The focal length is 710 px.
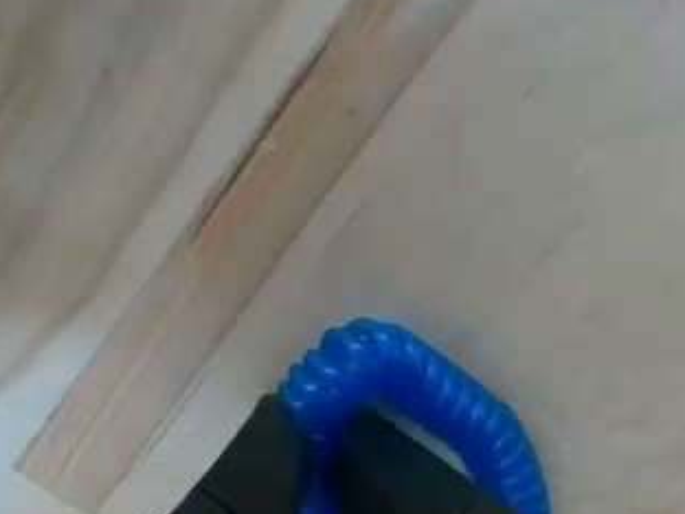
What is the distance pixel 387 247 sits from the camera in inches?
3.78

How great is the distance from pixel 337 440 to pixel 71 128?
2.07 inches

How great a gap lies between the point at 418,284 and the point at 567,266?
19 mm

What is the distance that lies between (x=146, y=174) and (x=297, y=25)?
0.027 m

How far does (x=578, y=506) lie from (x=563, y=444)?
1.2 centimetres

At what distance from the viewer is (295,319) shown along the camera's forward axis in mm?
99

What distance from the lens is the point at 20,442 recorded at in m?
0.105

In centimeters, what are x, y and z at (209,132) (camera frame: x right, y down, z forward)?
(-1.7, -1.6, 9.0)

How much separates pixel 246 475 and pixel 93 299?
0.038 m

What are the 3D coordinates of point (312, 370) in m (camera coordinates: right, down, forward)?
(-0.004, 0.015, 0.095)

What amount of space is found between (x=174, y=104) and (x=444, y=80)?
3.3cm

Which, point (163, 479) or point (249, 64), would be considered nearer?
point (249, 64)

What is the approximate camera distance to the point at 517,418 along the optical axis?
104 millimetres

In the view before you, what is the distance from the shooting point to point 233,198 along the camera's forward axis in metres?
0.093

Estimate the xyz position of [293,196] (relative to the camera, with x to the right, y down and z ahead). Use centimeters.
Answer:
(-0.7, -0.8, 9.3)

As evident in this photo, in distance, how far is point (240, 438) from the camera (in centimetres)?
8.6

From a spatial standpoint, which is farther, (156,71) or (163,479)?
(163,479)

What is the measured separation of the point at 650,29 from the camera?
0.289ft

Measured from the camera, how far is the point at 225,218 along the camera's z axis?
94 millimetres

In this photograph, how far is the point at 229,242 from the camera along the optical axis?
95mm
